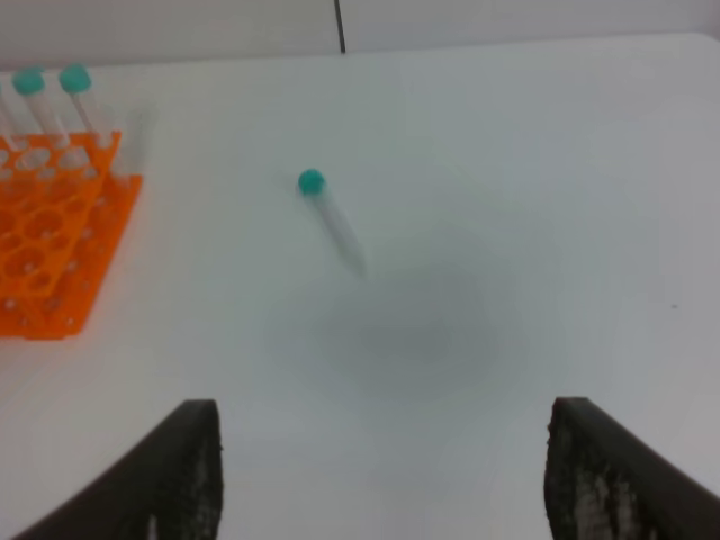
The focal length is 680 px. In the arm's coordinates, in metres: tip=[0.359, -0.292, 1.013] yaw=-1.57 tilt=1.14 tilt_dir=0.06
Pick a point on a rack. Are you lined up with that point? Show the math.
Rack: pixel (51, 253)
Spot straight below the gripper: below the picture
Error right in the picture ≈ -0.231 m
Error up in the picture ≈ 0.272 m
Picture right, in the arm's axes = (cos(yaw), sin(yaw)) = (cos(-1.57), sin(-1.57)) = (0.001, -1.000)
Picture up, in the arm's axes = (-sin(yaw), cos(yaw)) = (1.000, 0.001)
Move = error right × picture right + error up × picture up = -0.231 × (0.001, -1.000) + 0.272 × (1.000, 0.001) = (0.272, 0.231) m
New position = tip + move = (0.359, -0.292) + (0.272, 0.231) = (0.631, -0.061) m
Distance to move = √(0.272² + 0.231²) = 0.357 m
Lined up (within 0.02 m)? 0.357 ≥ 0.02, so no
